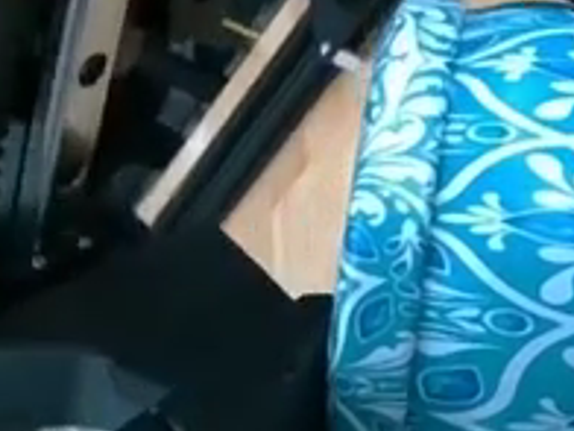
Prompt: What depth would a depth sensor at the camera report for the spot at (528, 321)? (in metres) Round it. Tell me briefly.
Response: 0.08 meters, roughly.

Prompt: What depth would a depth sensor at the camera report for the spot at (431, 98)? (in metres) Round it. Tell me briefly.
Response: 0.09 meters, roughly.

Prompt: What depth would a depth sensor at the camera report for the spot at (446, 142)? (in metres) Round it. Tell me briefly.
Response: 0.08 meters, roughly.

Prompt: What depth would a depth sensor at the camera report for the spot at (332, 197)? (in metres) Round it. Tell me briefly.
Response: 0.61 meters, roughly.

